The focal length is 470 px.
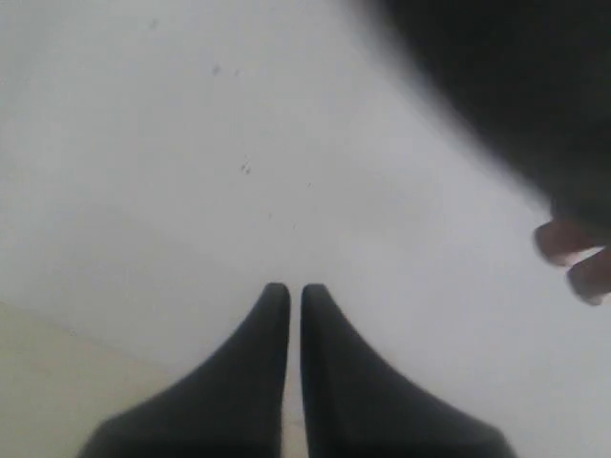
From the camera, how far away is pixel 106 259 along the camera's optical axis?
600 mm

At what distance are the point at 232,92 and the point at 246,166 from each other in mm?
90

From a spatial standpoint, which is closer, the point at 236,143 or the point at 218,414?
the point at 218,414

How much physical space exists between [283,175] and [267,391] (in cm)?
52.3

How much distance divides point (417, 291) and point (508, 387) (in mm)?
173

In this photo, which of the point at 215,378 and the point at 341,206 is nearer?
the point at 215,378

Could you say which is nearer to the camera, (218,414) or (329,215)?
(218,414)

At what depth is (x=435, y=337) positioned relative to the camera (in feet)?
2.016

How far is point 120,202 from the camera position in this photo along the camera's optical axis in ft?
1.923

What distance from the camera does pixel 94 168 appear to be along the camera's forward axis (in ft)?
1.892

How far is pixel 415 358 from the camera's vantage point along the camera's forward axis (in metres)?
0.621

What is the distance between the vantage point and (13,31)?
0.543m

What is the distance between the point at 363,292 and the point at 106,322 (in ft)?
1.106

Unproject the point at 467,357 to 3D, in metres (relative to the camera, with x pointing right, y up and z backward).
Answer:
(0.212, -0.194, -0.614)

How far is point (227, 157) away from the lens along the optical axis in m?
0.579

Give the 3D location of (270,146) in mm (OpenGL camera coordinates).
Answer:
(-41, 76, -577)

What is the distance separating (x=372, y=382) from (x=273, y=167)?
0.520m

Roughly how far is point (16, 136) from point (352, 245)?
16.89 inches

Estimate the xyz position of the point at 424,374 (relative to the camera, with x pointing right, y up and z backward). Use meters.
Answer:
(0.159, -0.219, -0.622)

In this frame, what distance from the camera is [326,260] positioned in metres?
0.604

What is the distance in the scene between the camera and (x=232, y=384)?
68 millimetres
